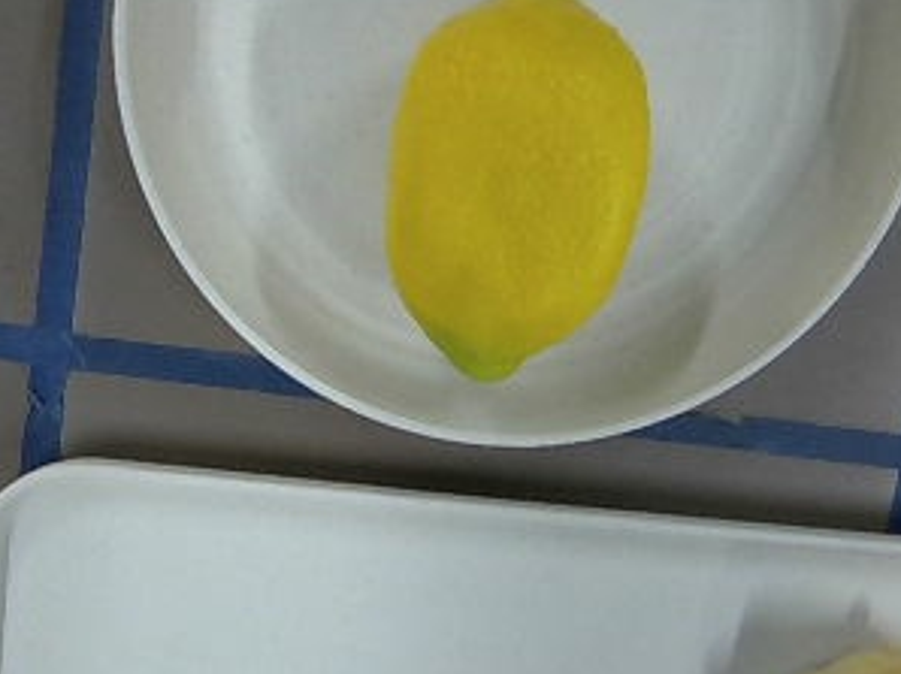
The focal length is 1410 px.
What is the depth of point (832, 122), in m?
0.35
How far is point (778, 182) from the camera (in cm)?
36.0
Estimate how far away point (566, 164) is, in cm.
30.5
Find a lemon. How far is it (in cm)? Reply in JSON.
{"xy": [518, 170], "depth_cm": 30.6}
